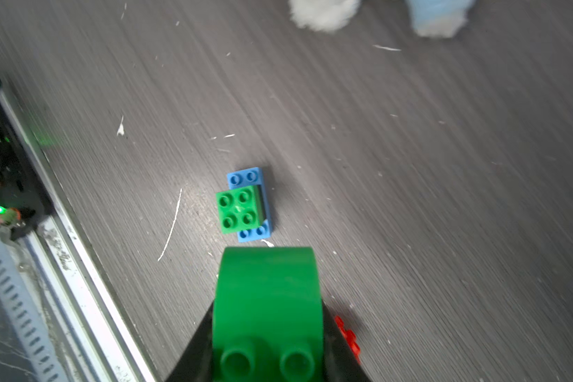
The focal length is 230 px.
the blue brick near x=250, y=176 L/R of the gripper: left
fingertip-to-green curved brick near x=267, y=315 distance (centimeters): 3.1
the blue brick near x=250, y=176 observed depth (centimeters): 22.7
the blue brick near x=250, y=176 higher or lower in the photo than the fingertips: higher
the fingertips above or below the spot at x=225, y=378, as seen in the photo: above
